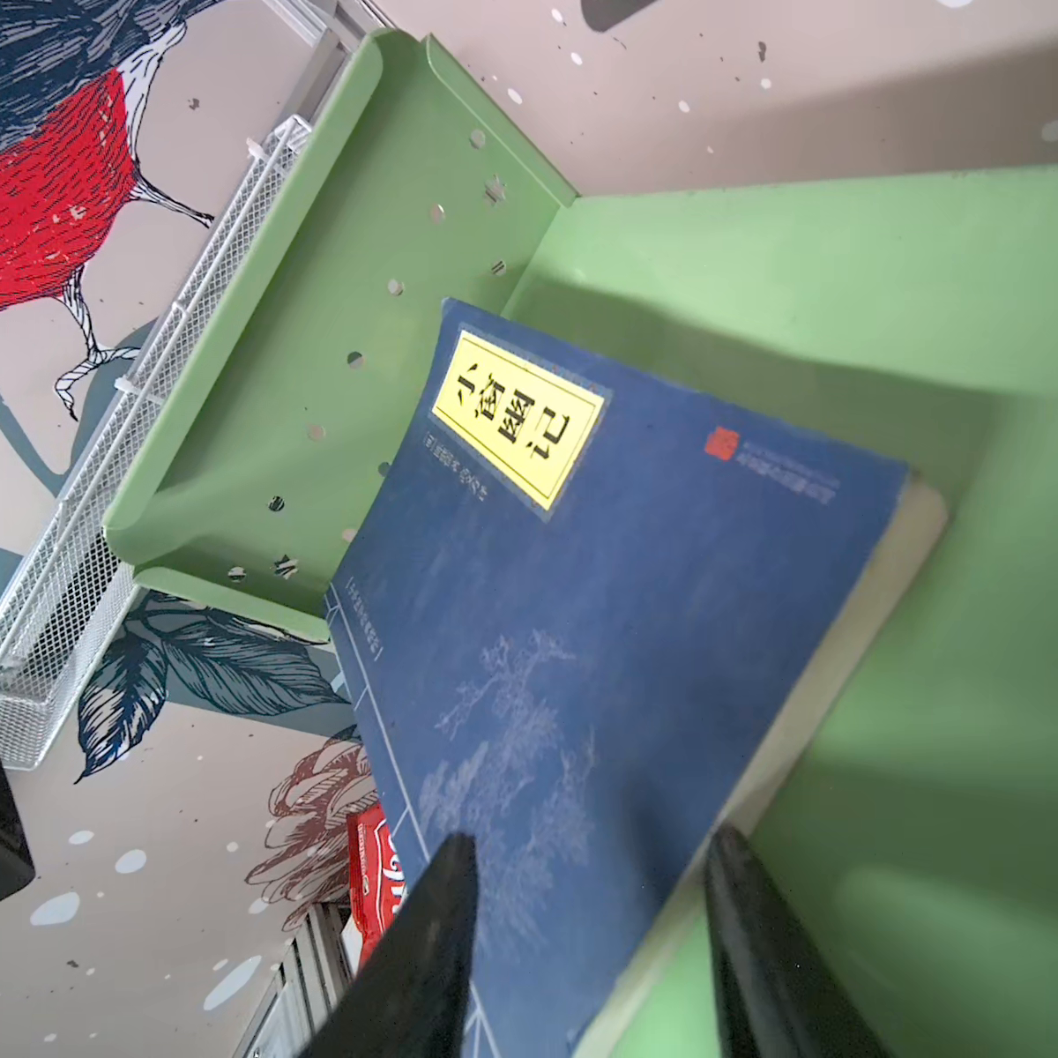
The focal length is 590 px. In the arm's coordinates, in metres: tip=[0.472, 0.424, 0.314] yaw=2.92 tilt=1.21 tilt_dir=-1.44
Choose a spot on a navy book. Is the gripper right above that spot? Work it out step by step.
Navy book: pixel (619, 594)
Spot straight below the gripper: (625, 866)
Offset right in the picture ≈ 0.003 m
Offset up in the picture ≈ 0.047 m
Picture right, in the arm's axes = (cos(yaw), sin(yaw)) = (cos(2.92), sin(2.92)) = (-0.976, 0.220)
Picture up, in the arm's axes = (-sin(yaw), cos(yaw)) = (-0.220, -0.976)
Move = offset right * picture right + offset up * picture up = 0.003 * (-0.976, 0.220) + 0.047 * (-0.220, -0.976) = (-0.013, -0.045) m
Goal = tip + move = (0.472, 0.424) + (-0.013, -0.045) = (0.459, 0.379) m
Distance to move = sqrt((-0.013)^2 + (-0.045)^2) = 0.047 m
Lined up (within 0.02 m)? 0.047 >= 0.02, so no
